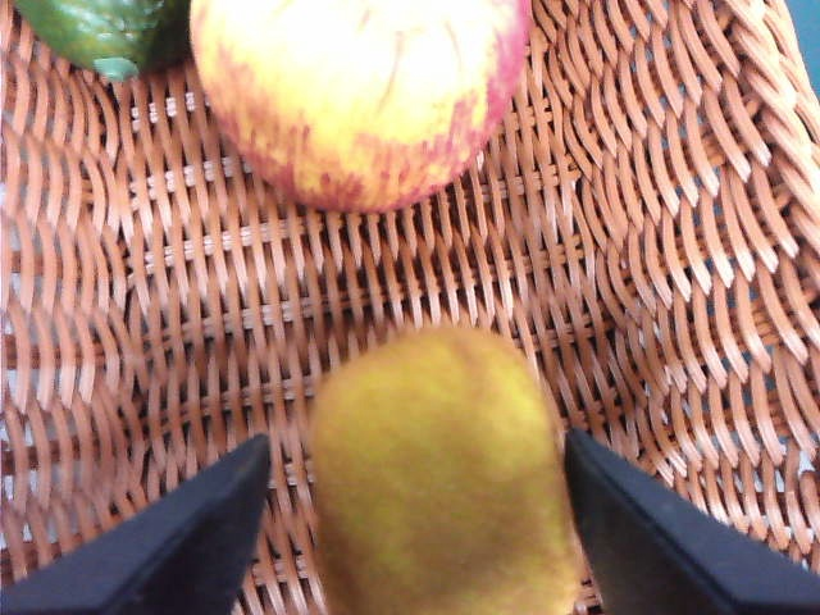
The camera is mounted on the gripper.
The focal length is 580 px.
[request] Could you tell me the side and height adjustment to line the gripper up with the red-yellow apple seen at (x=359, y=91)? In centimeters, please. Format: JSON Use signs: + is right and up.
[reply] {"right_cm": -1.2, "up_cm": 7.1}
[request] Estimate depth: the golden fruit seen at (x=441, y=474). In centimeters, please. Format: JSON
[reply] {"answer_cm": 10.5}
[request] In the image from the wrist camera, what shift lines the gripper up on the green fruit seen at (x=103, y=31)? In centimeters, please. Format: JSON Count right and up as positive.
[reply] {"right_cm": -7.4, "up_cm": 8.4}
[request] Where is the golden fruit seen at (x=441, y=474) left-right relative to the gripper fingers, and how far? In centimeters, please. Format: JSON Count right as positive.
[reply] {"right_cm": 0.3}
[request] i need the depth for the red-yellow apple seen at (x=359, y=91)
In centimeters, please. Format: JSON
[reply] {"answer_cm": 10.4}
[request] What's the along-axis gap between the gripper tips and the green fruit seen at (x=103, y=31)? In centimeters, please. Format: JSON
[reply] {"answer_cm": 4.3}
